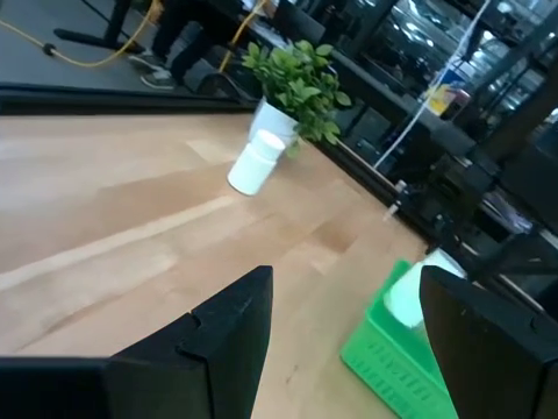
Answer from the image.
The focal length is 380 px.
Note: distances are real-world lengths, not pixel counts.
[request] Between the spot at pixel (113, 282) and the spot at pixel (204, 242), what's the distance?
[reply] About 3.8 inches
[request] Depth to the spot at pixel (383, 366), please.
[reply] About 12.0 inches
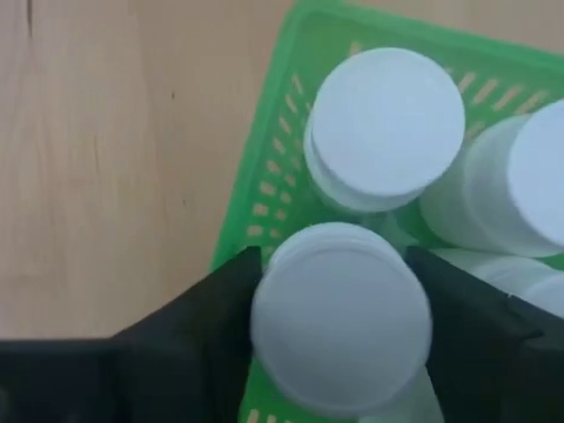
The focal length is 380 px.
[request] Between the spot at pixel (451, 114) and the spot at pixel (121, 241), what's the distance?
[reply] About 5.6 inches
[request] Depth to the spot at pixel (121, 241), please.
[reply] About 6.6 inches
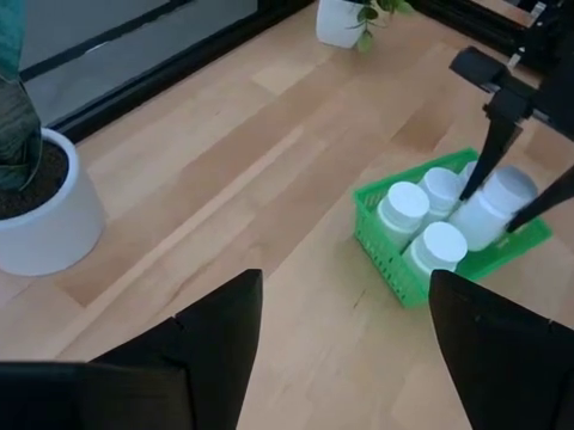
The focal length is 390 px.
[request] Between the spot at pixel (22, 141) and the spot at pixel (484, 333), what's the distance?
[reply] About 10.9 inches
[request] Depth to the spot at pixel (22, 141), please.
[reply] About 9.7 inches
